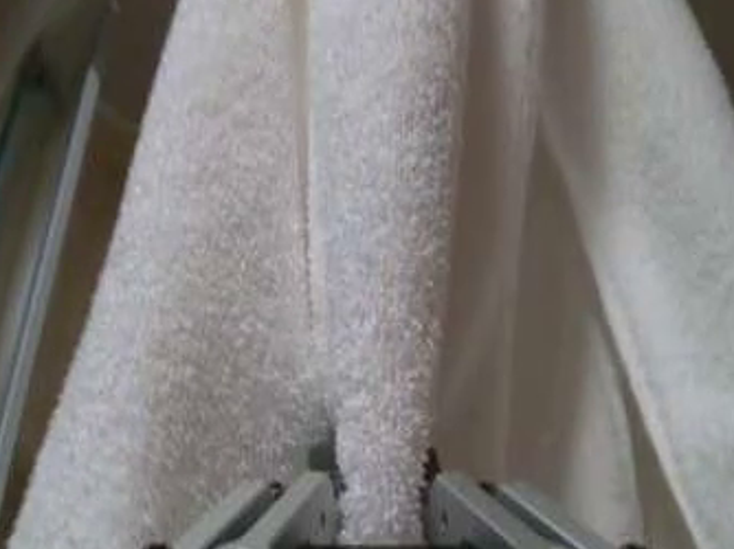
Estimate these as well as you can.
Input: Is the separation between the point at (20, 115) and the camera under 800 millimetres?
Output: Yes
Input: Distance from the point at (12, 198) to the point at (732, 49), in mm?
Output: My estimate is 933 millimetres.
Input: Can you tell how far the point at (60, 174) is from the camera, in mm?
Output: About 445 millimetres from the camera.
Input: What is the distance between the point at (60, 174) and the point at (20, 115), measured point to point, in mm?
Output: Looks like 78 millimetres.
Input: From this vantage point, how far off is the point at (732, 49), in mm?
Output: The depth is 996 millimetres.
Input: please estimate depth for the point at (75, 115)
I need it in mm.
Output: That's 475 millimetres.
